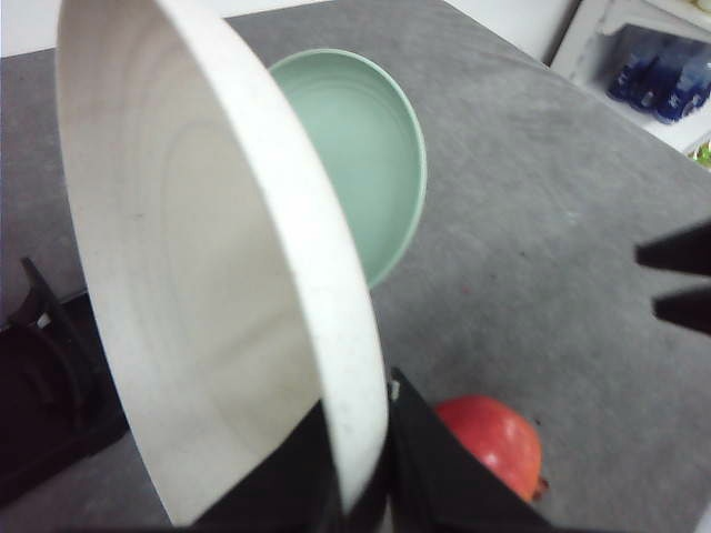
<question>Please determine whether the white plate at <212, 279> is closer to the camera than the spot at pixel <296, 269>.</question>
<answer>no</answer>
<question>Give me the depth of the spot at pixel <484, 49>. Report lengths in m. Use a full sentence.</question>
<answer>Seen from the camera, the spot at pixel <484, 49> lies at a depth of 0.839m.</answer>
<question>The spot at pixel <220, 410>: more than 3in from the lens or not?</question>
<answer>yes</answer>
